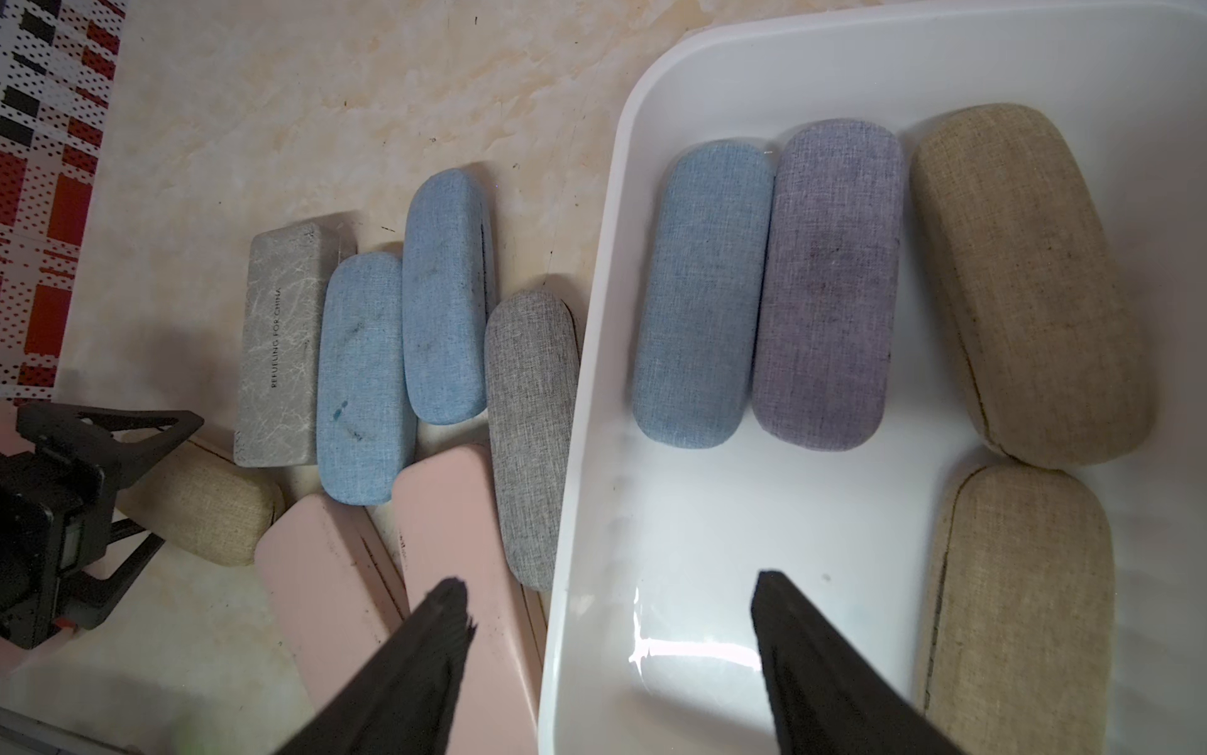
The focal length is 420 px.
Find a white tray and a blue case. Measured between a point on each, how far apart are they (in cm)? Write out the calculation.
White tray: pixel (676, 523), depth ≈ 24.6 cm
Blue case: pixel (366, 418), depth ≈ 27.7 cm
Difference in the image plane ≈ 20.5 cm
Depth difference = 27.7 - 24.6 = 3.1 cm
Straight-line distance = √(difference in the image plane² + depth difference²) = √(20.5² + 3.1²) = 20.7 cm
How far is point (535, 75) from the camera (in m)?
0.322
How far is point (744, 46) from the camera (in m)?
0.202
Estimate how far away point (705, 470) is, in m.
0.246
